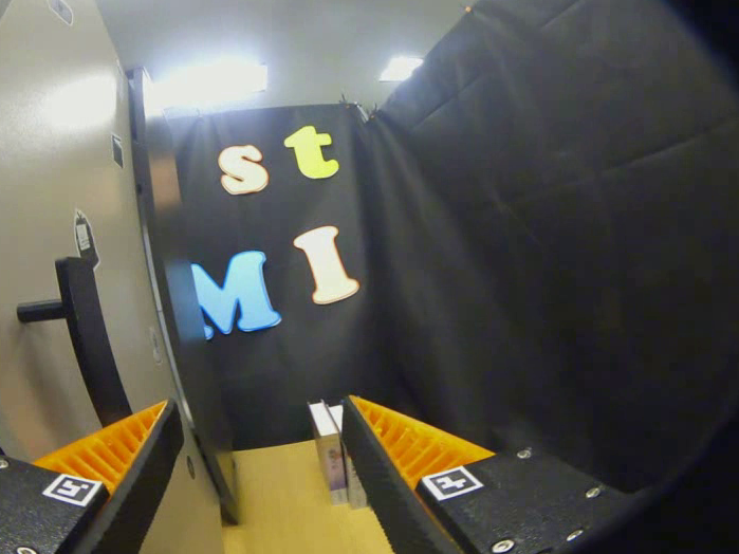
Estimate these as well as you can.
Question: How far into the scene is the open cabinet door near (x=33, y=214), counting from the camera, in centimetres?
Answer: 12.0 centimetres, roughly.

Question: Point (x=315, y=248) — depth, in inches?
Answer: The camera is 44.1 inches from point (x=315, y=248).

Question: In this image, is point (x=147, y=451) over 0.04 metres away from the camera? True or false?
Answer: true

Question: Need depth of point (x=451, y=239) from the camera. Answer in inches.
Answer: Close to 39.7 inches.

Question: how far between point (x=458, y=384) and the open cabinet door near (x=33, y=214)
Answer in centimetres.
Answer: Best guess: 105.2 centimetres.

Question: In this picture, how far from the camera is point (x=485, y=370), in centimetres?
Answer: 91.5 centimetres.

